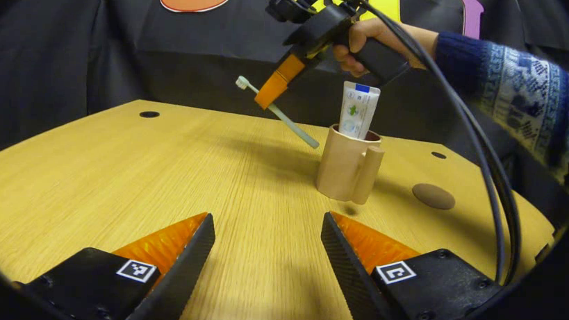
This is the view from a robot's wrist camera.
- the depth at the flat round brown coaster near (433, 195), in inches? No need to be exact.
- approx. 13 inches
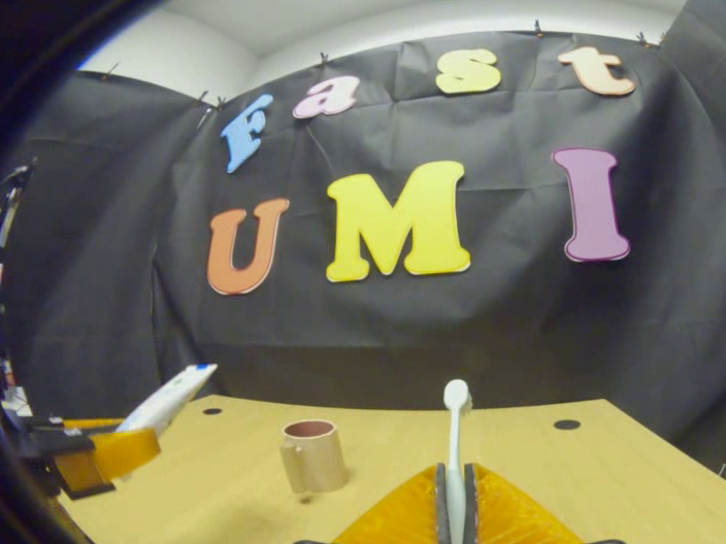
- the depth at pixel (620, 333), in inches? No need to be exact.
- approx. 21 inches
